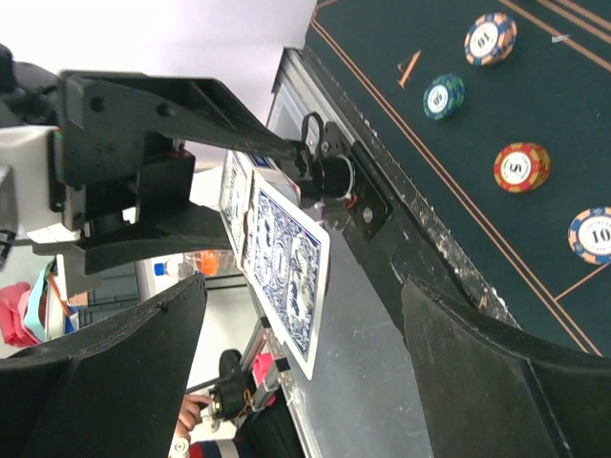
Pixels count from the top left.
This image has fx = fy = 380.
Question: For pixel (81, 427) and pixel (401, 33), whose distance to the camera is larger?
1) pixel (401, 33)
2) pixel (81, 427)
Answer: 1

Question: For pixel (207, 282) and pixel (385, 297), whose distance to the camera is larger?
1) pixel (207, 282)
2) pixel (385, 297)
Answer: 1

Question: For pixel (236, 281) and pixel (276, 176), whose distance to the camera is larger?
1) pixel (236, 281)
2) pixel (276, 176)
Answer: 1

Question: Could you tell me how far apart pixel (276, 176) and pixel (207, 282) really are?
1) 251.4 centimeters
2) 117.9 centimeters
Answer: 1

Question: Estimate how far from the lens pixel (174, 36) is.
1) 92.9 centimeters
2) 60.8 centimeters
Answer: 2

